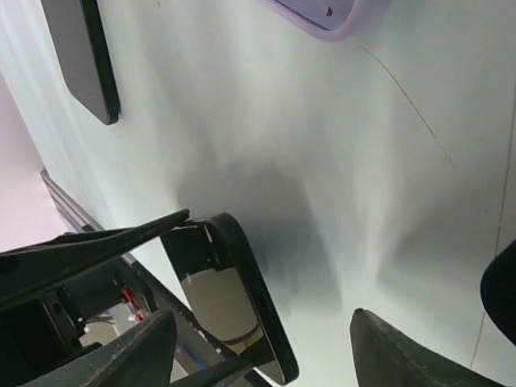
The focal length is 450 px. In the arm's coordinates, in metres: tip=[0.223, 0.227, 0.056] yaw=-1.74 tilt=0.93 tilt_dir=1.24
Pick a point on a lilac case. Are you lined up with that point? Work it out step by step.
Lilac case: at (331, 14)
Where the gripper would land if lowered straight down: (350, 250)
Gap right in the image ≈ -0.017 m
Gap up in the image ≈ 0.078 m
Image right, in the arm's axes = (cos(yaw), sin(yaw)) = (cos(-1.74), sin(-1.74)) = (-0.168, -0.986)
Image up, in the arm's axes = (-sin(yaw), cos(yaw)) = (0.986, -0.168)
Move = gap right × image right + gap up × image up = -0.017 × (-0.168, -0.986) + 0.078 × (0.986, -0.168) = (0.080, 0.004) m
New position = tip + move = (0.223, 0.227) + (0.080, 0.004) = (0.303, 0.231) m
Length of the move = √(0.080² + 0.004²) = 0.080 m
Lined up (within 0.02 m)? 0.080 ≥ 0.02, so no
